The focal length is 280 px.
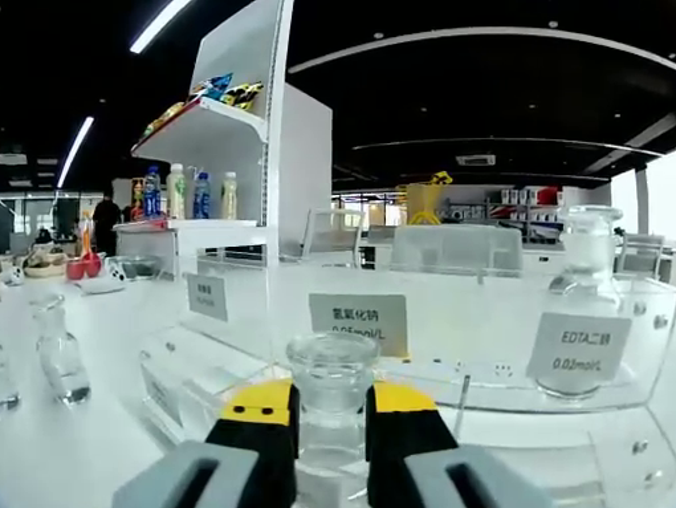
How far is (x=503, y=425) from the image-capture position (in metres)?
0.152

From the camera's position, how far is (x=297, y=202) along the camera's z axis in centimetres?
307.9

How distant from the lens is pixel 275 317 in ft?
0.500

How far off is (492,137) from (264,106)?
448.9cm

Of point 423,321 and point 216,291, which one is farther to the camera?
point 216,291

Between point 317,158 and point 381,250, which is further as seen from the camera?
point 317,158

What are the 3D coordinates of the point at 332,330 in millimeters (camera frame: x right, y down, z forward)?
(-3, 37, 132)

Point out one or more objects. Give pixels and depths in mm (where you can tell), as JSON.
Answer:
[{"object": "bottle", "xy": [330, 393], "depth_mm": 97}, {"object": "clear rack", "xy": [457, 366]}]

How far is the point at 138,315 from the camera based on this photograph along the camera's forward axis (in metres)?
0.392

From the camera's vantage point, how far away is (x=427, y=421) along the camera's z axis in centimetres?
7.2

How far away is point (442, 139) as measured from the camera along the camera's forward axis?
4.402m

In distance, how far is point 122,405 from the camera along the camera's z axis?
158 mm

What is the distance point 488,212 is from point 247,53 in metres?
6.178

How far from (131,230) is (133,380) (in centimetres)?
89.1

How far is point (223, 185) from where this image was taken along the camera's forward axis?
912 millimetres

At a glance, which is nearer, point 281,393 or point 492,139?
point 281,393

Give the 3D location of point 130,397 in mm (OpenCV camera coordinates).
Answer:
(-184, 129, 172)

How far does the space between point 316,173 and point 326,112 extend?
0.965 meters
